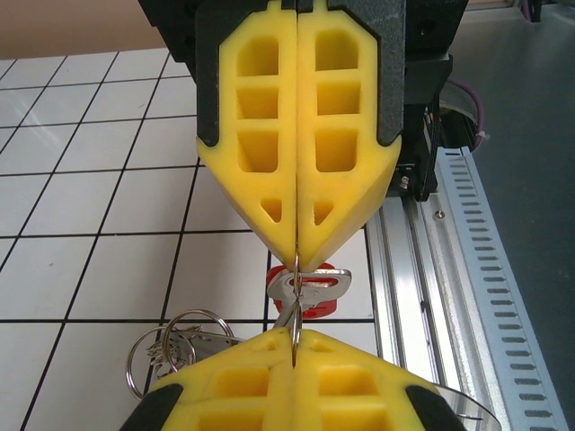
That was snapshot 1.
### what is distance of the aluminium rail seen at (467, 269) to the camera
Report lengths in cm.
Approx. 33.6 cm.

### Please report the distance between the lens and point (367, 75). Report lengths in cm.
Approx. 8.5 cm.

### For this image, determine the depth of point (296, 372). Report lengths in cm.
Approx. 6.9 cm.

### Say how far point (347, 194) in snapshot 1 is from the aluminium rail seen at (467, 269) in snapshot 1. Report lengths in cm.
Approx. 30.2 cm.

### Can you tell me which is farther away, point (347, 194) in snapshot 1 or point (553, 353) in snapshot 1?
Point (553, 353) in snapshot 1.

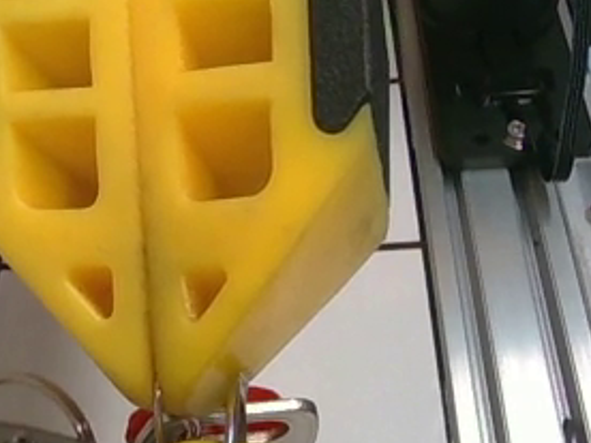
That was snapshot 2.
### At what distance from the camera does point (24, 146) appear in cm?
Approx. 9.4 cm.

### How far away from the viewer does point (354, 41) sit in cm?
Approx. 8.7 cm.

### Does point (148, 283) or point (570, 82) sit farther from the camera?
Point (570, 82).

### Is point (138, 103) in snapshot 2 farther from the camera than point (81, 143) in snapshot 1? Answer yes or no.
No.

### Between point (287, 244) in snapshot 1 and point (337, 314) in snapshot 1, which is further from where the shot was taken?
Point (337, 314) in snapshot 1.

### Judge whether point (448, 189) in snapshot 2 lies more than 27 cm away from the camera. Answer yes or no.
Yes.

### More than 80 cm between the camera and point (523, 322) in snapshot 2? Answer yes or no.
No.

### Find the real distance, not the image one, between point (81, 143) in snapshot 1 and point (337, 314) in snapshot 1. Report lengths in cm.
Approx. 42.5 cm.

